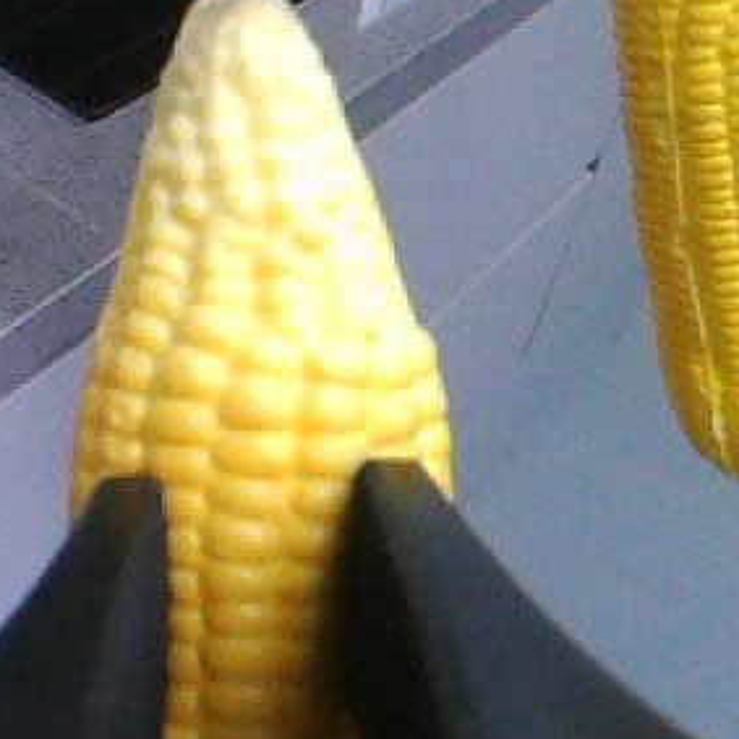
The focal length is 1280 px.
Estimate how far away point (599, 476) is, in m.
1.77
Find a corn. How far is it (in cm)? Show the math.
Position in the image: (267, 361)
Edge pixels: (77, 447), (450, 447)
Apparent span = 450 - 77 = 373 px
True span: about 3.5 cm
Depth = focal length * true span / apparent span = 1280 * 3.5 / 373 = 12.0 cm
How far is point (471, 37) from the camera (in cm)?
88.1
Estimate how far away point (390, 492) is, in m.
0.10
